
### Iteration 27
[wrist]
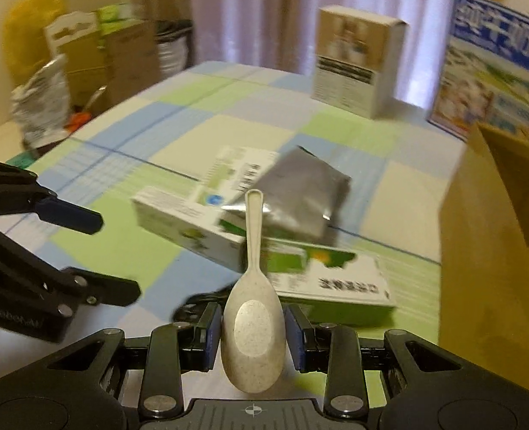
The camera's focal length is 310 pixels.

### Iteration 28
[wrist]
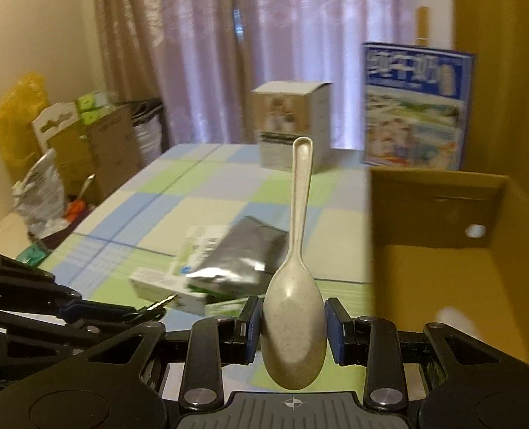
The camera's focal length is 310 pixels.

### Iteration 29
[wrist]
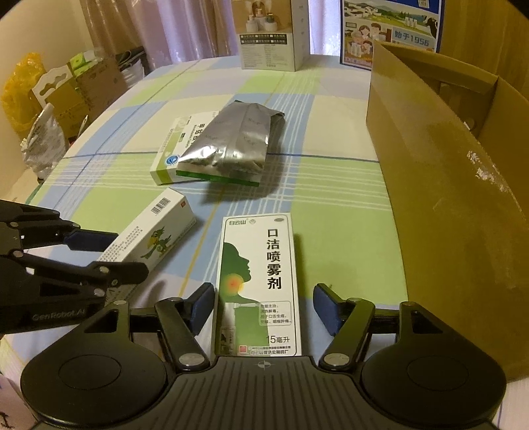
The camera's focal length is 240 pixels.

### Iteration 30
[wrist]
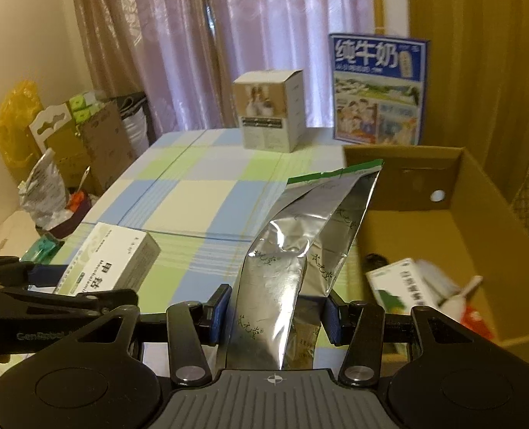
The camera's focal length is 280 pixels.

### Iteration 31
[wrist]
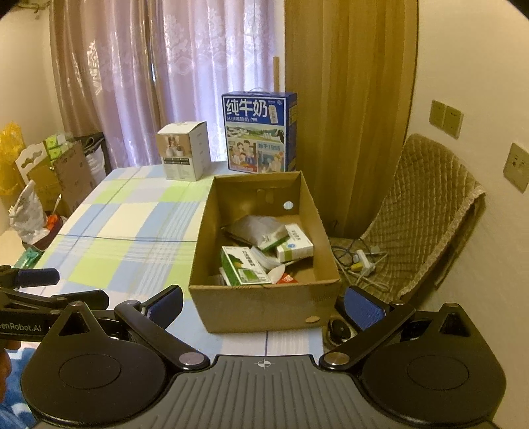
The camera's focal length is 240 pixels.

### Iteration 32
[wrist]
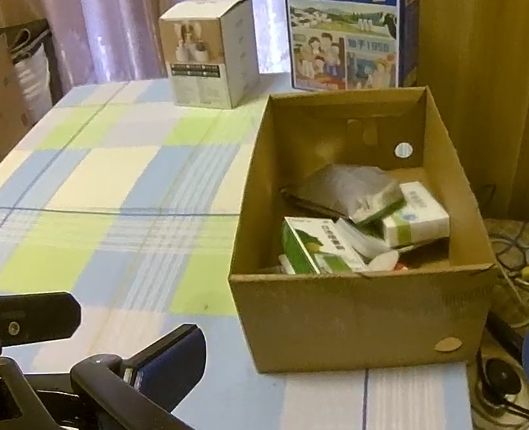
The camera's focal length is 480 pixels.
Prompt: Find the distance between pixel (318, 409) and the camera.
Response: 0.418 m

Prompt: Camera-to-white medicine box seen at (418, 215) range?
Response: 0.506 m

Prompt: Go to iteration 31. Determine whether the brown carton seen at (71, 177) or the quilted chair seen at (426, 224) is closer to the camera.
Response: the quilted chair

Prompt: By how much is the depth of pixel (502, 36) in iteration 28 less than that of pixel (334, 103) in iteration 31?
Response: 0.306 m

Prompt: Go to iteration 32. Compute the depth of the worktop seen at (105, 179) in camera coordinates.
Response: 0.773 m

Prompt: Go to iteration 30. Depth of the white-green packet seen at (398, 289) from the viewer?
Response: 0.274 m

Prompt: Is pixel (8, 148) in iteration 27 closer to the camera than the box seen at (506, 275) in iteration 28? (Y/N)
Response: N

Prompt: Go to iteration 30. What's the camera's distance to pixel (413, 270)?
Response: 0.287 m

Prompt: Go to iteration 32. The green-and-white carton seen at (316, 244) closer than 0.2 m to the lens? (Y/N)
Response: N

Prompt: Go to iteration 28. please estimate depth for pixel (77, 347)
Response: 0.133 m

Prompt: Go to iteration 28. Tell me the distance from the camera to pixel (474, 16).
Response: 0.494 m

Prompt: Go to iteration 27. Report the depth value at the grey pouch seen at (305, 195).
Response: 0.284 m

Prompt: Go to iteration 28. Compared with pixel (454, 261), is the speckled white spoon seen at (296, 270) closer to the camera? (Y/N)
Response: Y

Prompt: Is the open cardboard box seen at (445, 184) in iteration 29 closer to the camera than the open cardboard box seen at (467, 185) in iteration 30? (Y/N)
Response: Y

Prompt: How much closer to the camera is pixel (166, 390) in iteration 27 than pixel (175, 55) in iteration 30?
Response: 1.391 m

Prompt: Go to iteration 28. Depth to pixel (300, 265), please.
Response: 0.142 m

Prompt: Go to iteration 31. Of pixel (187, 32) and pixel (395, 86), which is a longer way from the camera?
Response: pixel (187, 32)

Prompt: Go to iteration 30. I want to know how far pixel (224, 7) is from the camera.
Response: 1.244 m

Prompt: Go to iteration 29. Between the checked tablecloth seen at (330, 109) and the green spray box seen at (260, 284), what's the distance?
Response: 0.314 m

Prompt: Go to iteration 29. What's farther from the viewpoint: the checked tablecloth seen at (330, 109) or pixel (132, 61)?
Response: pixel (132, 61)

